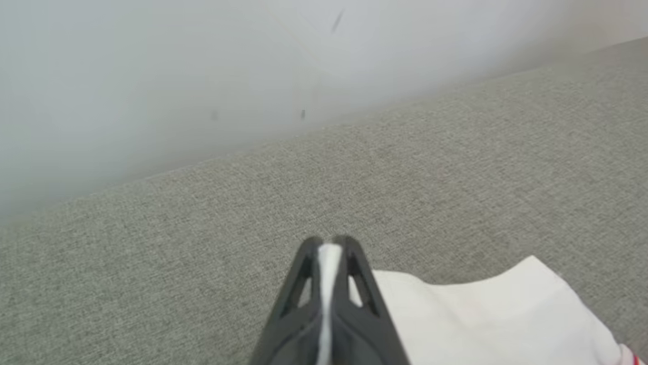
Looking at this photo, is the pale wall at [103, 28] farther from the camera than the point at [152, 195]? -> Yes.
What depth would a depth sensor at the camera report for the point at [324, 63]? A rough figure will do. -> 42 cm.
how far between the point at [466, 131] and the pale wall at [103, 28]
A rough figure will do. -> 25 cm.
